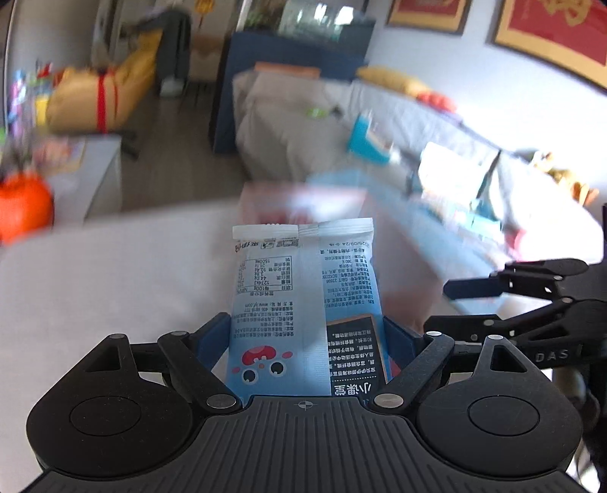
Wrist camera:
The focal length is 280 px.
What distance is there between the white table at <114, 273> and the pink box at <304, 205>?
26.8 cm.
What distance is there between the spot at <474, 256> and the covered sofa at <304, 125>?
93.5 cm.
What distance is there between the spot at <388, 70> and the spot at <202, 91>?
239.7 cm.
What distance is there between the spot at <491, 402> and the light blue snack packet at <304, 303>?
9.2 cm.
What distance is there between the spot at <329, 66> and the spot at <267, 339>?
197.8 cm.
